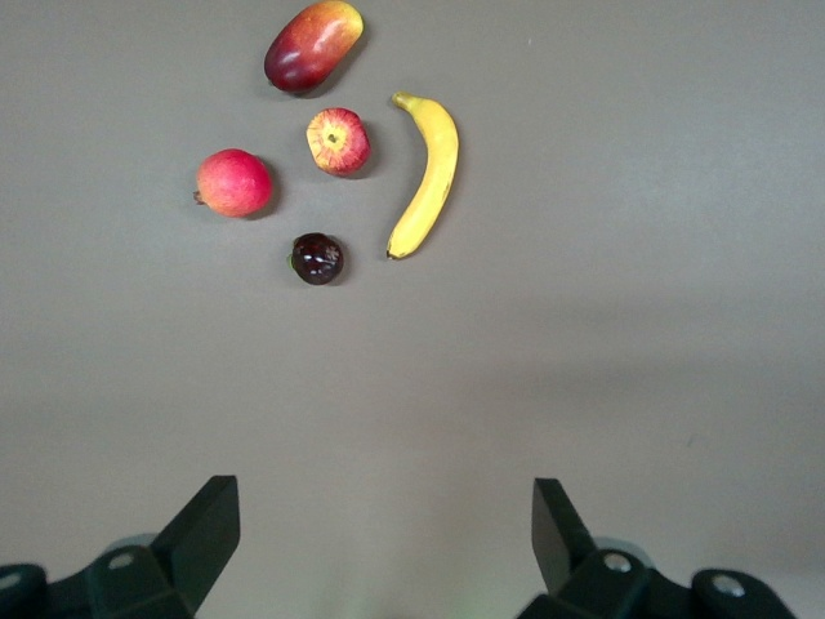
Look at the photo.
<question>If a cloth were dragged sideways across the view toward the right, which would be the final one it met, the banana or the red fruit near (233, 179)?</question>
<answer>the banana</answer>
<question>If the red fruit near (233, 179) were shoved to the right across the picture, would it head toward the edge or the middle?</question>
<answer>the middle</answer>
